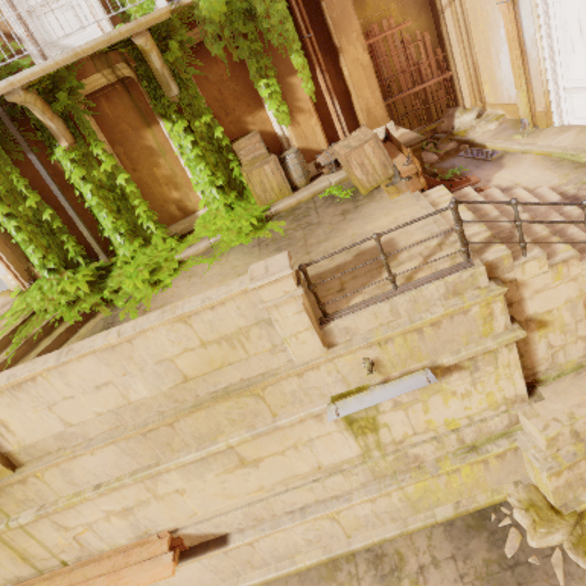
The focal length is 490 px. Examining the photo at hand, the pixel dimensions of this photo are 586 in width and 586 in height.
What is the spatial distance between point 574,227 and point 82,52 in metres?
8.53

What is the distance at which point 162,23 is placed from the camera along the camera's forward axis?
882 centimetres

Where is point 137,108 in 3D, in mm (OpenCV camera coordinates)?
(-3298, -3946, 10080)

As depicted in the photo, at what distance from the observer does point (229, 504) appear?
878cm

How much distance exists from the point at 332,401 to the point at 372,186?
453 cm

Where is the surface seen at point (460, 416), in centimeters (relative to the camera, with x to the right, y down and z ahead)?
(274, 197, 815)

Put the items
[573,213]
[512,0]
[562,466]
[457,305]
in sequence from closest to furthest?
[457,305] → [562,466] → [573,213] → [512,0]

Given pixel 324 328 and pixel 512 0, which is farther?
pixel 512 0

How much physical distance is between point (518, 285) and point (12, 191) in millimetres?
9650

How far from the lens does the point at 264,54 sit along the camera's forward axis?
976cm

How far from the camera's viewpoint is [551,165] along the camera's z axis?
33.3 ft

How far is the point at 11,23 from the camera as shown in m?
8.68

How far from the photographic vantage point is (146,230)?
11.0m

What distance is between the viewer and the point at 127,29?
25.3 ft

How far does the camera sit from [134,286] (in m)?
10.4

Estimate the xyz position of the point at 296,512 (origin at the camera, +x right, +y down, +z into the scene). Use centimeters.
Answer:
(7, 373, 886)

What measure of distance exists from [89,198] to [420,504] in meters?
8.87

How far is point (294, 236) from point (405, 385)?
3816 millimetres

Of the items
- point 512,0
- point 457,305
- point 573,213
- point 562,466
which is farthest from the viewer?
point 512,0

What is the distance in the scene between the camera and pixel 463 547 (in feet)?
28.1

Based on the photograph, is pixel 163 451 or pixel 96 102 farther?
pixel 96 102

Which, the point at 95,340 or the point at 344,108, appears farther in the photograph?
the point at 344,108

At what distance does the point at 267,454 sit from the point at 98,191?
6.40m
